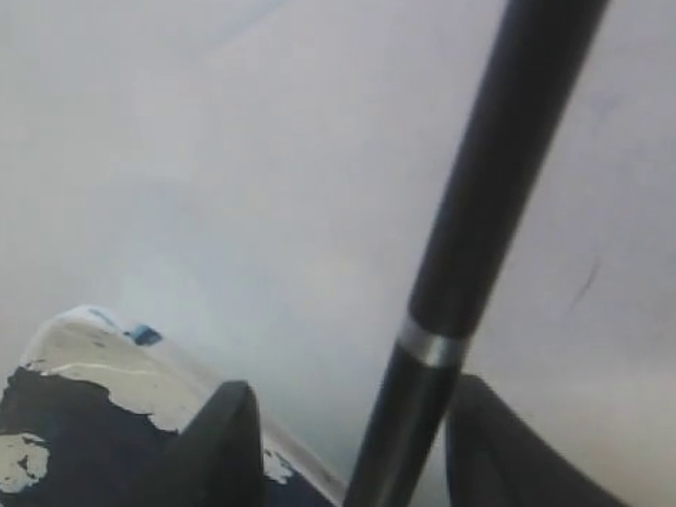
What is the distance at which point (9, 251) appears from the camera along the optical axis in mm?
219

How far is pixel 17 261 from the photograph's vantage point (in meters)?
0.218

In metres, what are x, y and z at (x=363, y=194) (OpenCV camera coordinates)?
(0.005, -0.011, 0.130)

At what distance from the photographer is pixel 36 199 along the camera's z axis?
198 mm

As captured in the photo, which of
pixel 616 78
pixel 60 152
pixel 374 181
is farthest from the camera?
pixel 60 152

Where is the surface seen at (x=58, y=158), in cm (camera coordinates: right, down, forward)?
(-7.3, -2.5, 18.4)

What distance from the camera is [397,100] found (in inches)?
4.65

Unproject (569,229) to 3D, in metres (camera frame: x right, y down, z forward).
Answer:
(0.036, -0.004, 0.110)

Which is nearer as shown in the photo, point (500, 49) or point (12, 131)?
point (500, 49)

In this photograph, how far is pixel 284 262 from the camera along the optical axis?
5.89 inches

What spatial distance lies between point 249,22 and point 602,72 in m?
0.064

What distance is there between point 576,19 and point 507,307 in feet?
0.158

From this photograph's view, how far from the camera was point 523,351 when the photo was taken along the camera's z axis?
0.123m

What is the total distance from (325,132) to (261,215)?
1.07 inches

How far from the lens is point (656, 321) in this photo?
0.352 ft

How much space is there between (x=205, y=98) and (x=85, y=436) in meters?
0.120

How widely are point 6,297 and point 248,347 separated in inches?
4.25

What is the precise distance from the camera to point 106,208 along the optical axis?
7.09 inches

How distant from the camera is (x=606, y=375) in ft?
0.380

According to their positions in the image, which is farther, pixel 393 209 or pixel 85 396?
pixel 85 396

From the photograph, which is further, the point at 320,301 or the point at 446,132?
the point at 320,301

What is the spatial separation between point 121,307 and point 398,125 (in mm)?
108

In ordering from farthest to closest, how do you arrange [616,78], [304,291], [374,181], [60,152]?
[60,152] > [304,291] > [374,181] > [616,78]
